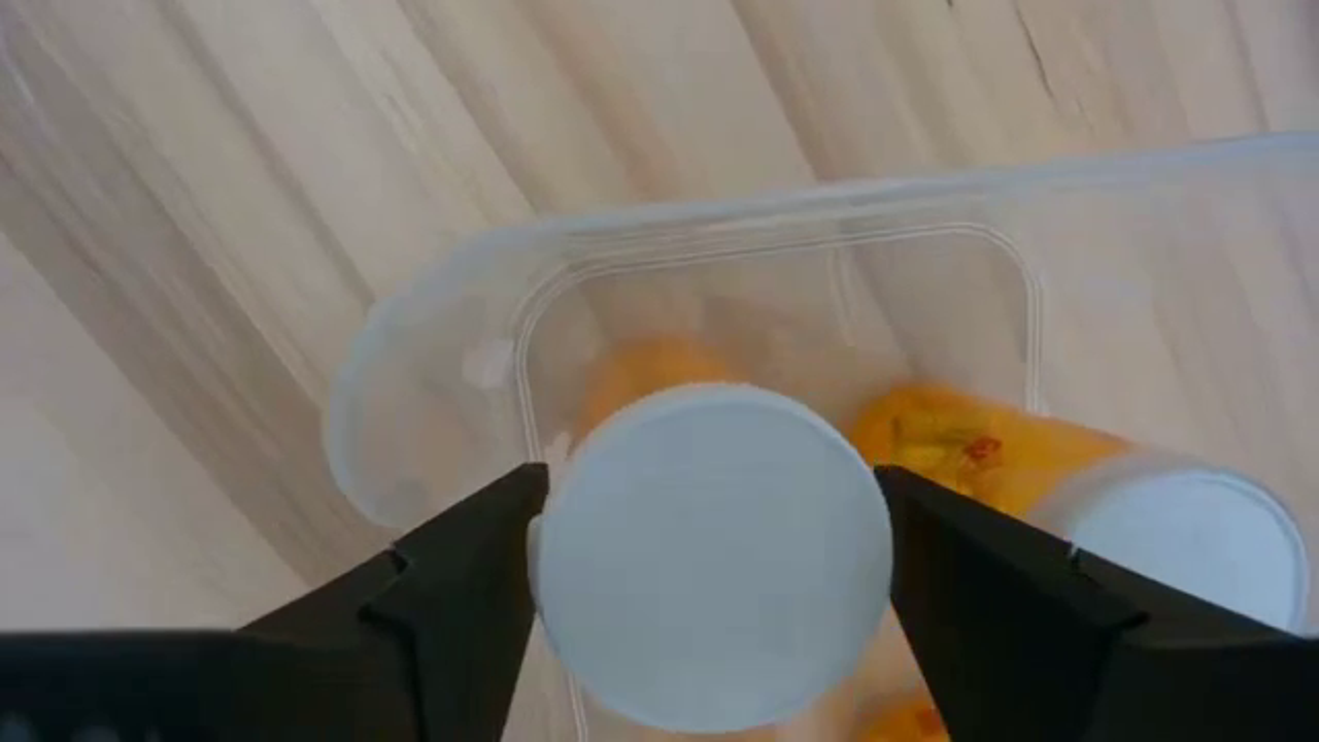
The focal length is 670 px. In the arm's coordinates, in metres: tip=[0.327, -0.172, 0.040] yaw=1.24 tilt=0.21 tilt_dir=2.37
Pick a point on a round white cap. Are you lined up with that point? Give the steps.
Round white cap: pixel (709, 557)
Going straight down, the gripper lands at: (718, 490)
Error right in the image: about -0.006 m
Error up in the image: about -0.001 m
Image right, in the arm's axes = (cos(yaw), sin(yaw)) = (cos(1.24), sin(1.24)) = (0.325, 0.946)
Image up, in the arm's axes = (-sin(yaw), cos(yaw)) = (-0.946, 0.325)
Move = error right * image right + error up * image up = -0.006 * (0.325, 0.946) + (-0.001) * (-0.946, 0.325) = (-0.001, -0.006) m
New position = tip + move = (0.327, -0.172) + (-0.001, -0.006) = (0.326, -0.178) m
Distance to move = sqrt((-0.001)^2 + (-0.006)^2) = 0.006 m
Lined up (within 0.02 m)? 0.006 < 0.02, so yes
